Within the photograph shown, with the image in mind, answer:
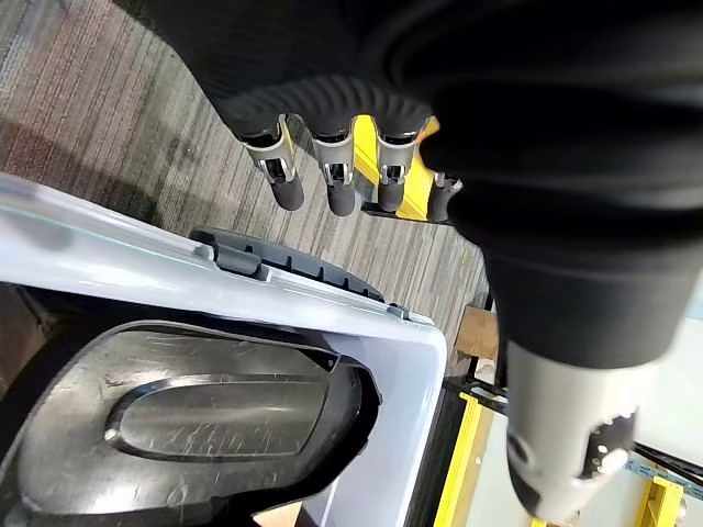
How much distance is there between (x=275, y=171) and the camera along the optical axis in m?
0.16

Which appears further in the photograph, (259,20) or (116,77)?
(116,77)

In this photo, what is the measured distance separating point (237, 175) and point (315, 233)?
0.21 m

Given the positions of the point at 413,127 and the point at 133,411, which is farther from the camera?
the point at 133,411

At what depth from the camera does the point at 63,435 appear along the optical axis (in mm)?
183

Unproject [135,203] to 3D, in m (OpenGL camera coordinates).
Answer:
(-0.366, 0.130, -0.567)

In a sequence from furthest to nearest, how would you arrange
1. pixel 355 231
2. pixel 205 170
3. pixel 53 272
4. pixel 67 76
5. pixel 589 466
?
pixel 355 231 > pixel 205 170 > pixel 67 76 > pixel 53 272 > pixel 589 466

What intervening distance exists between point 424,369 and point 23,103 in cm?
62.0

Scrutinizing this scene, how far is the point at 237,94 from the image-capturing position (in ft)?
0.30

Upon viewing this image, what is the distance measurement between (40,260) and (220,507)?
9.35 inches

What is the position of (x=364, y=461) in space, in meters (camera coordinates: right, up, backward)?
(0.005, -0.190, -0.367)

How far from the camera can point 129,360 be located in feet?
0.66

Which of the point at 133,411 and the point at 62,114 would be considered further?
the point at 62,114

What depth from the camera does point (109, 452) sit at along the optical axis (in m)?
0.20

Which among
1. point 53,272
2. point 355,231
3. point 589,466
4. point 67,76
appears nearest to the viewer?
point 589,466

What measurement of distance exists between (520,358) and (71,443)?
0.23 m

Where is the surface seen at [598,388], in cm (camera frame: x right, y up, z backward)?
(5.0, -2.2, -7.2)

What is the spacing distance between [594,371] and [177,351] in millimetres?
223

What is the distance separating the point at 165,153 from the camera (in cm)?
58.2

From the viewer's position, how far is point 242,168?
2.200 feet

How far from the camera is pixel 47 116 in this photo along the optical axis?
0.48 m

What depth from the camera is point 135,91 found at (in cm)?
53.9

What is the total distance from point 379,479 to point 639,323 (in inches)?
13.94
